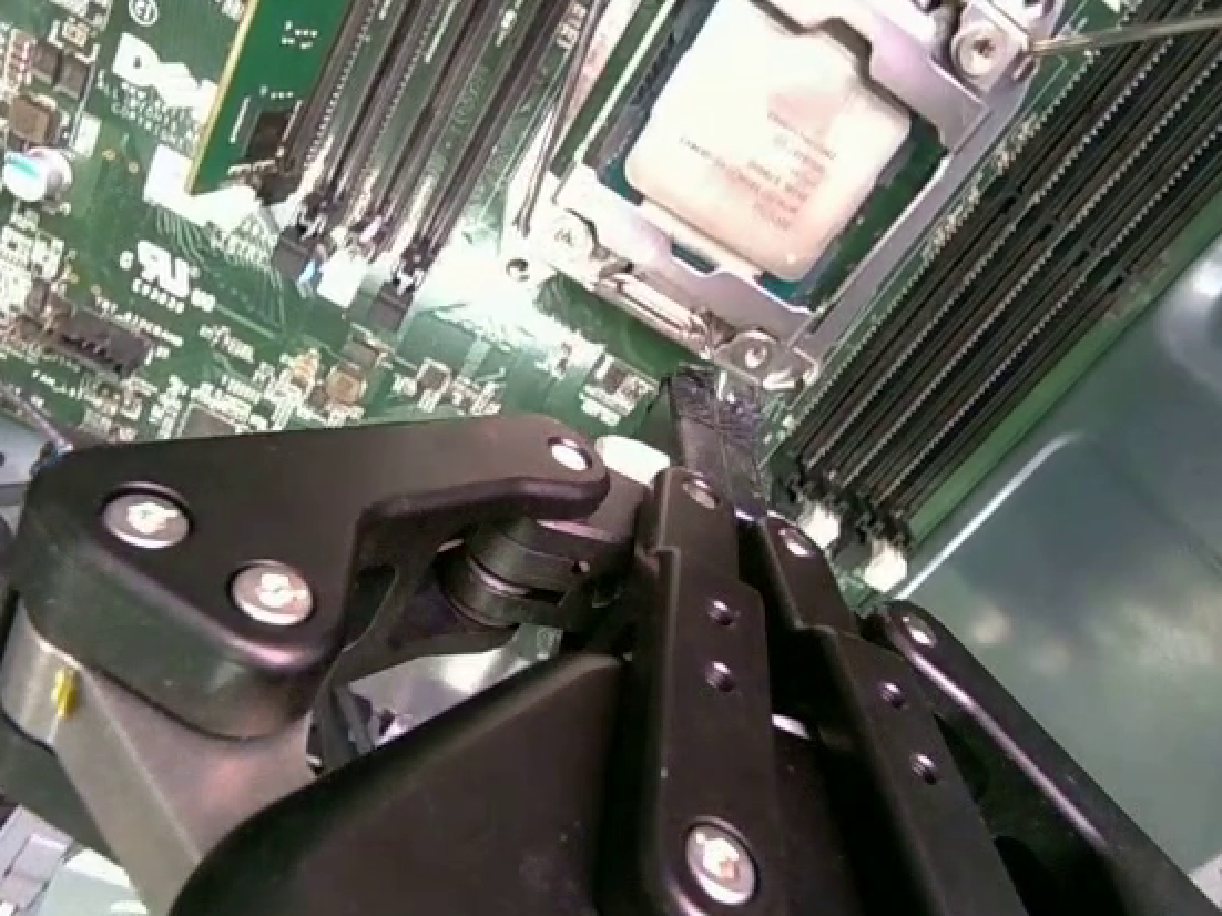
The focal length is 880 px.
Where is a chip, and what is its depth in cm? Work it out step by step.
Position in the image: (766, 145)
Edges: (666, 85), (859, 207)
Size in pixels = √((859 - 666)² + (207 - 85)²) = 228 px
Real size ≈ 4.4 cm
Distance = focal length · real size / size in pixels = 880 · 4.4 / 228 = 17.0 cm
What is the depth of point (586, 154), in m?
0.170
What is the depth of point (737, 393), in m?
0.167
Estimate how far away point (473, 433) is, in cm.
10.8
